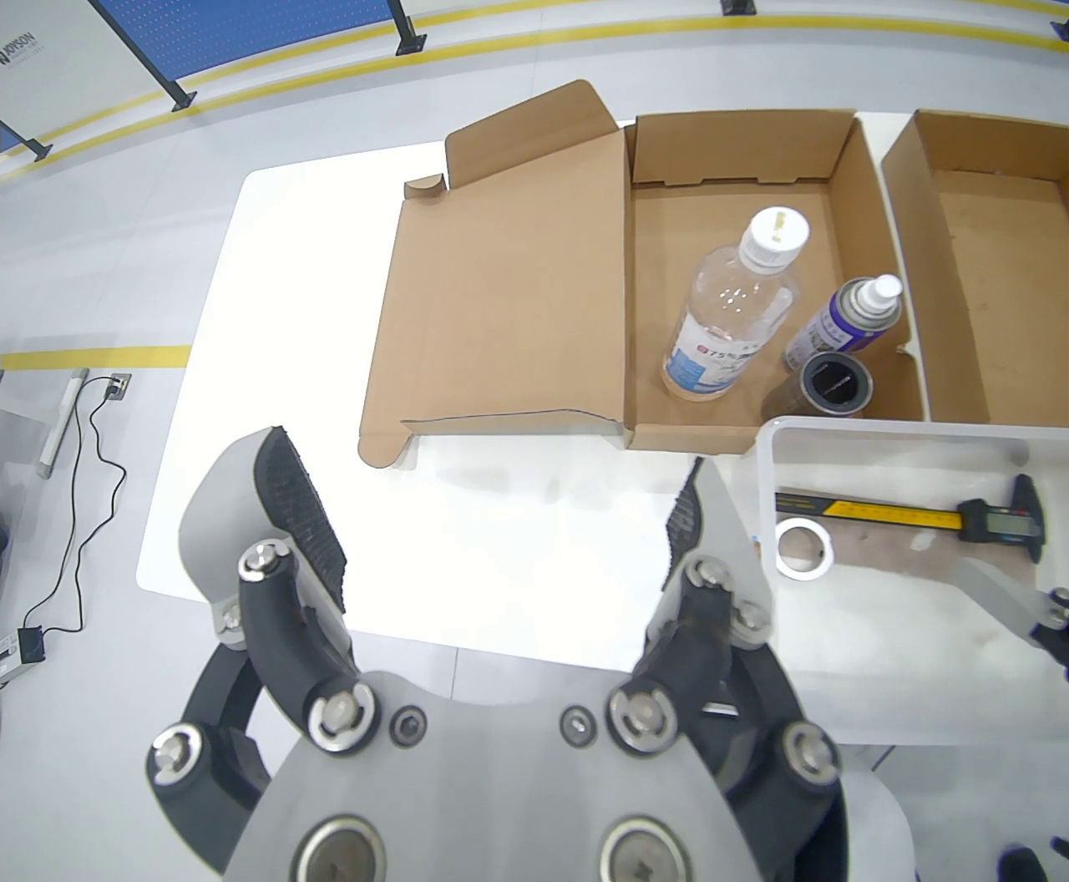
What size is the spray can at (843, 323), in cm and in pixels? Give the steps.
Physical span ≈ 10.8 cm
Opposite edges: (786, 367), (900, 281)
Span in the image = √((900 - 786)² + (367 - 281)²) = 143 px
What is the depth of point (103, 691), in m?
1.226
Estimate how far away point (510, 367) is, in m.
0.373
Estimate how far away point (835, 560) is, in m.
0.318
